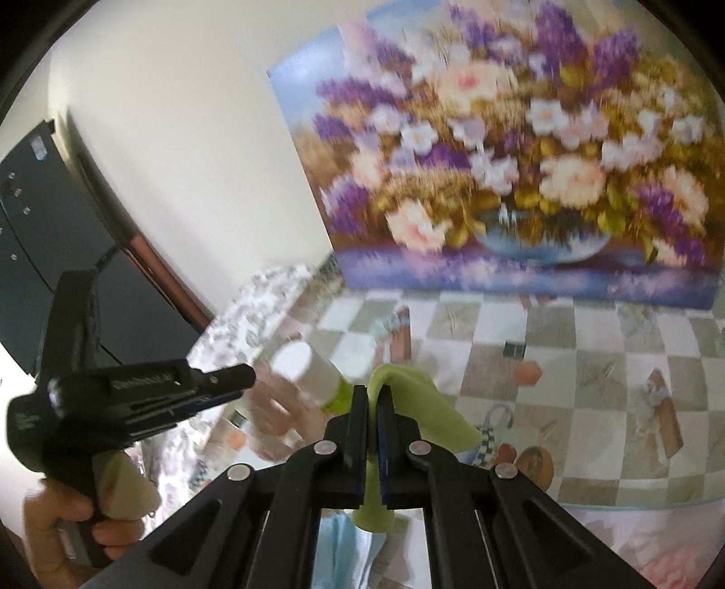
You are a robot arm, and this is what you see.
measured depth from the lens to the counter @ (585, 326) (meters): 0.249
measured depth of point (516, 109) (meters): 0.193
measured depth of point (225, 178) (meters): 0.544
